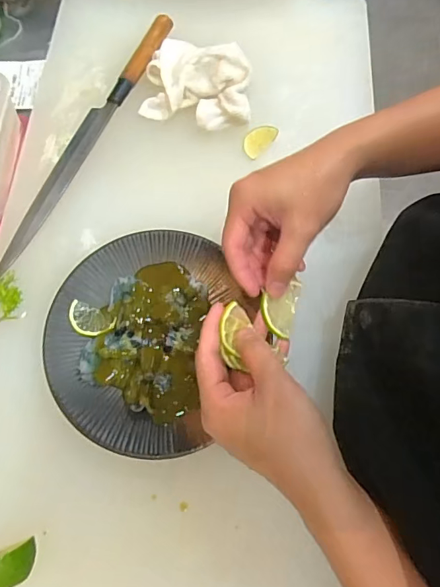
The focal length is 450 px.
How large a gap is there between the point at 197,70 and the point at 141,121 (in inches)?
3.33

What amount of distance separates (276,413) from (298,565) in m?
0.160

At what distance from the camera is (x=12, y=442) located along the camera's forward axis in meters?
0.395

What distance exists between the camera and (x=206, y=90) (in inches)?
18.90

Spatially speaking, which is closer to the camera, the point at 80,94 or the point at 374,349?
the point at 374,349

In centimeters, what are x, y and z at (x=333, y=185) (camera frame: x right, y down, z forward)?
(8.2, -7.8, 31.6)

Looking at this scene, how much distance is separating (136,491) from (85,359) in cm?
11.7

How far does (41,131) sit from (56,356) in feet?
0.836

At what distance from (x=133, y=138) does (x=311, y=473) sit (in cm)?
37.5

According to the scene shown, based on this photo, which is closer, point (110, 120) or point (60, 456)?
point (60, 456)

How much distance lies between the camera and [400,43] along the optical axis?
1622 mm

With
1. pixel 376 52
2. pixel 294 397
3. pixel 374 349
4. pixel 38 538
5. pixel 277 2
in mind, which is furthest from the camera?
pixel 376 52

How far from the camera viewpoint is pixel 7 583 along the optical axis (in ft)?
1.173

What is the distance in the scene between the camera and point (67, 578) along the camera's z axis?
1.216 ft

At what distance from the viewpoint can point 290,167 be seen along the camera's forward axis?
328 mm

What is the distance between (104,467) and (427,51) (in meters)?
1.833

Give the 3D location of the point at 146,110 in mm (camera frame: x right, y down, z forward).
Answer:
(-84, -209, 489)

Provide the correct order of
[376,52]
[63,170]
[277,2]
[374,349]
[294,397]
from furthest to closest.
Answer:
[376,52]
[277,2]
[63,170]
[374,349]
[294,397]

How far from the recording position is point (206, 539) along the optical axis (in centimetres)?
38.0

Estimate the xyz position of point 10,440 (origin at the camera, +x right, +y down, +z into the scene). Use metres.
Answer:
(-0.180, 0.125, 0.395)

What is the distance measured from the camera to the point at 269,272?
336 millimetres

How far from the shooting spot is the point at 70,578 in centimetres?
37.1

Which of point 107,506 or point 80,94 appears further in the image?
point 80,94
